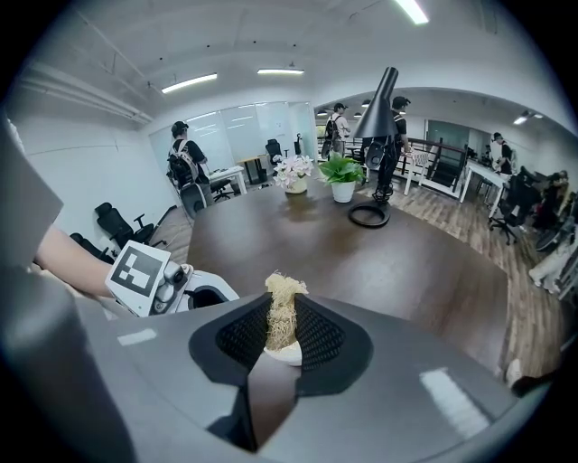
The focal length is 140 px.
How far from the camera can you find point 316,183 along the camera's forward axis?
2.708 feet

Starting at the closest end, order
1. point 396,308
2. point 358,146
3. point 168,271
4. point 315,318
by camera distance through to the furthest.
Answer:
point 315,318 → point 168,271 → point 396,308 → point 358,146

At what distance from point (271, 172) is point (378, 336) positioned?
4.80 metres

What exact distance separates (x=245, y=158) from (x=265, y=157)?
65.1 cm

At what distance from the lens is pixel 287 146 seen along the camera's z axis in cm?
452.0

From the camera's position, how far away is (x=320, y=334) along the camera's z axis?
0.228 ft

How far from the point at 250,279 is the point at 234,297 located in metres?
0.14

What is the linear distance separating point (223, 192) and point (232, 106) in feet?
9.33

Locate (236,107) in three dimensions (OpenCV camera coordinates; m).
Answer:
(-1.610, -3.835, 3.316)

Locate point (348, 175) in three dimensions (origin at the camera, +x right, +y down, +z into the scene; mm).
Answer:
(238, -207, 490)

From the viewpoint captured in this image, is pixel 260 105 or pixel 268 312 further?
pixel 260 105

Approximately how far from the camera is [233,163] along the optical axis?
13.174ft

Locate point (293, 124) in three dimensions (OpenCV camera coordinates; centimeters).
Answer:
(21.2, -385.0, 432.4)

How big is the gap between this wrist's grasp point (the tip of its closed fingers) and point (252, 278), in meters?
0.24

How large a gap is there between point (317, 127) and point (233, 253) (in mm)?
5697

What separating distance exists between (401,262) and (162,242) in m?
3.39

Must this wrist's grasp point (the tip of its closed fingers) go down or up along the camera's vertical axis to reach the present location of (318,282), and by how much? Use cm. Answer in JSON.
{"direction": "down", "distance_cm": 6.5}

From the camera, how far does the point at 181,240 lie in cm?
214.8

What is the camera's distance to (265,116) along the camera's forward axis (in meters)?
3.78

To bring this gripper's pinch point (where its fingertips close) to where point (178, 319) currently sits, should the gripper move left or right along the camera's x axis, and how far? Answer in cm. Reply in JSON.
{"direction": "left", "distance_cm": 4.7}

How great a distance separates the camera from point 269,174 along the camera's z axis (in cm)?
437.5

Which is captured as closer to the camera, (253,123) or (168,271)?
(168,271)

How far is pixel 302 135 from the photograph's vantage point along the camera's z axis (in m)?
4.59

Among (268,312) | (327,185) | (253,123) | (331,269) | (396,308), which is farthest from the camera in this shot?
(253,123)

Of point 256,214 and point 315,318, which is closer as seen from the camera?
point 315,318

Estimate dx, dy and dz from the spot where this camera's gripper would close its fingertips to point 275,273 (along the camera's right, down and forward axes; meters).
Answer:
(-0.021, 0.056, 0.218)

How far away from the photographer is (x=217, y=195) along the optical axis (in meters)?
3.25
